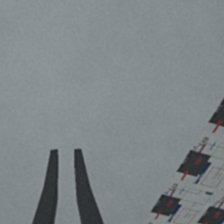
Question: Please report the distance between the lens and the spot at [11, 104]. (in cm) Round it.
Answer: Looks like 23 centimetres.

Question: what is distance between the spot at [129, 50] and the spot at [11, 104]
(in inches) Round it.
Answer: Roughly 5 inches in a straight line.

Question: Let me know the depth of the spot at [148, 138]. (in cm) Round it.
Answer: Depth: 28 centimetres.

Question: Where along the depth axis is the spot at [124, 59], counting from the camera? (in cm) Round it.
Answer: It's 23 centimetres away.

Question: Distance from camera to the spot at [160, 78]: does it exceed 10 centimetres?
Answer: yes

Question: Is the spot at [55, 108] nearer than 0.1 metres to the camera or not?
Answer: no

